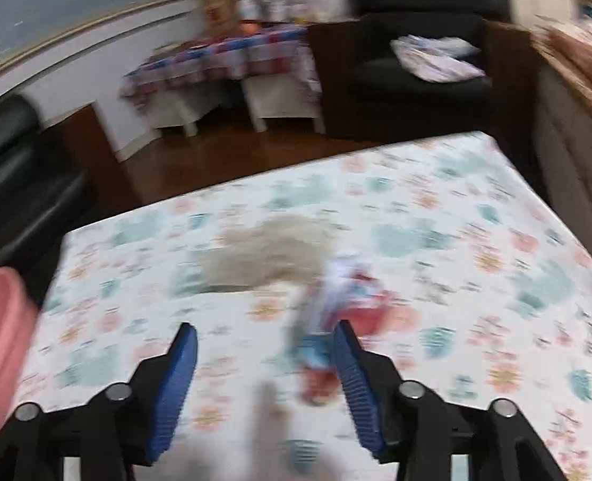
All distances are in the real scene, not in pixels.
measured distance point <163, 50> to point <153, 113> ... 18 in
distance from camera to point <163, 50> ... 70 in
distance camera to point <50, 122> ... 40 in
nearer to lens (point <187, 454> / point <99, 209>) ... point <187, 454>
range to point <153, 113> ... 75 in
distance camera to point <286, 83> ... 56 in
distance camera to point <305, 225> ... 11 in
